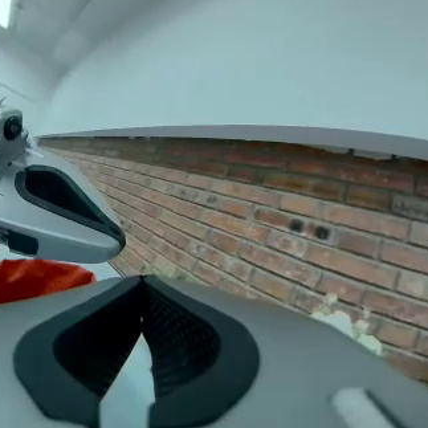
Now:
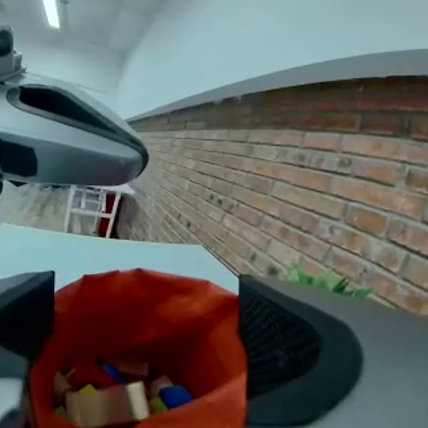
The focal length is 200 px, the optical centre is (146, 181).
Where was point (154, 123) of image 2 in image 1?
[77, 144]
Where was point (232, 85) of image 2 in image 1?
[141, 128]
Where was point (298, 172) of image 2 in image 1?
[180, 203]
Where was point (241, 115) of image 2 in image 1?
[147, 152]
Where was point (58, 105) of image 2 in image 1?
moved
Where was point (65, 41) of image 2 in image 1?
[8, 43]
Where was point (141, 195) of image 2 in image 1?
hidden
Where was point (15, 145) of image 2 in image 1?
moved
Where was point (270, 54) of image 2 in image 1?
[171, 111]
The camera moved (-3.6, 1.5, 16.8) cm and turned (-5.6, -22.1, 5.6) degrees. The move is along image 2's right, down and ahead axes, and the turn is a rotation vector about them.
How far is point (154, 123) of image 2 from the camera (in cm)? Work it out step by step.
Same point in image 1: (77, 144)
Lens distortion: small
Corrected for the turn = (77, 144) rotated by (5.6, 22.1, -5.6) degrees = (152, 129)
Disparity in y = 129 − 123 = 6 px, too small to triangulate
Estimated depth ≈ 191.9 cm
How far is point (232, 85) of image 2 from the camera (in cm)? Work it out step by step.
Same point in image 1: (141, 128)
Lens distortion: too large to triangulate
Estimated depth ≈ 73.0 cm
